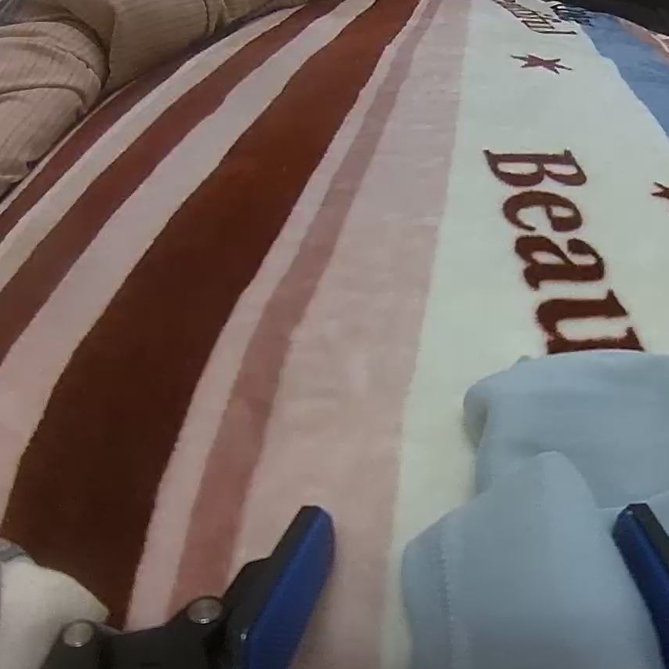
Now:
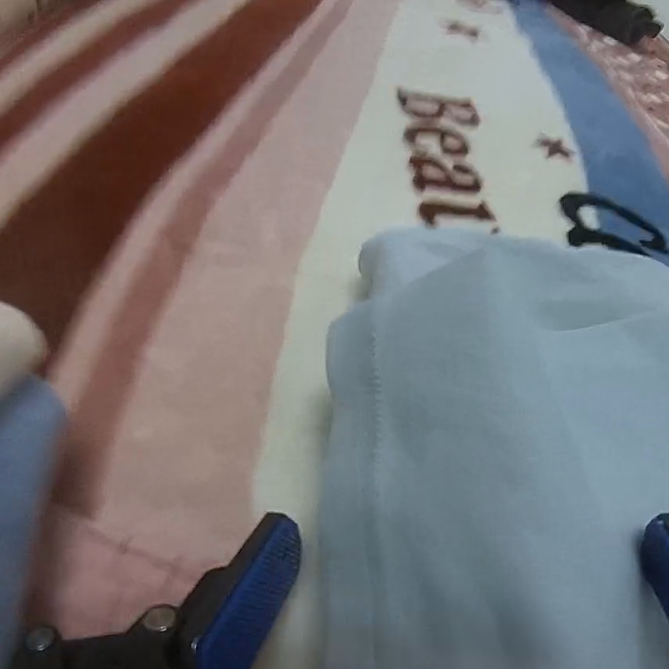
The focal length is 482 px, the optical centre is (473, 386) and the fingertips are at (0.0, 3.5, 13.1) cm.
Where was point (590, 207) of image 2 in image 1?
out of view
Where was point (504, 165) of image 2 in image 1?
[624, 234]
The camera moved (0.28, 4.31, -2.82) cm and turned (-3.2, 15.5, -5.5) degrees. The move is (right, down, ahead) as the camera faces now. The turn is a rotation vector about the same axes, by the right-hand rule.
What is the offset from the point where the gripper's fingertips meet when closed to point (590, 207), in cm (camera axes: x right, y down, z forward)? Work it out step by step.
Same point in image 1: out of view, so can't triangulate
Estimated depth ≈ 24.9 cm
Right of the camera ≈ 6.5 cm
Down from the camera ≈ -9.9 cm
Offset = (right, down, depth) - fingertips = (6.5, -9.9, 24.9) - (0.0, 3.5, 13.1) = (6.5, -13.4, 11.8) cm
Between the fingers? no
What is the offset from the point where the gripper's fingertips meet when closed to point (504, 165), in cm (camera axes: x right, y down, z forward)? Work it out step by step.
Same point in image 1: (624, 234)
Lens distortion: too large to triangulate
Estimated depth ≈ 24.6 cm
Right of the camera ≈ 1.7 cm
Down from the camera ≈ -12.2 cm
Offset = (right, down, depth) - fingertips = (1.7, -12.2, 24.6) - (0.0, 3.5, 13.1) = (1.7, -15.7, 11.5) cm
Between the fingers? no
